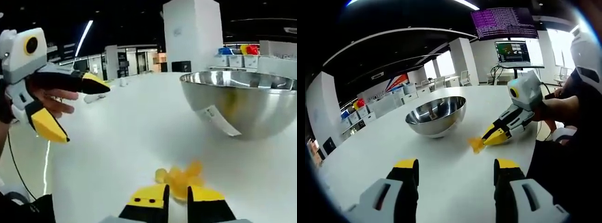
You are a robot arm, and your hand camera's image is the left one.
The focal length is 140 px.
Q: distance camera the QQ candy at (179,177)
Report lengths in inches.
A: I'd estimate 4.9 inches.
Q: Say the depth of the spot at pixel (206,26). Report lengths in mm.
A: It's about 2519 millimetres away.
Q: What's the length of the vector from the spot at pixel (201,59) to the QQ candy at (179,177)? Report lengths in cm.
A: Roughly 287.5 centimetres in a straight line.
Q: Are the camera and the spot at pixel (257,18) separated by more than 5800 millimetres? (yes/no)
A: No
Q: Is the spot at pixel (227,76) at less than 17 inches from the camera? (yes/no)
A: Yes
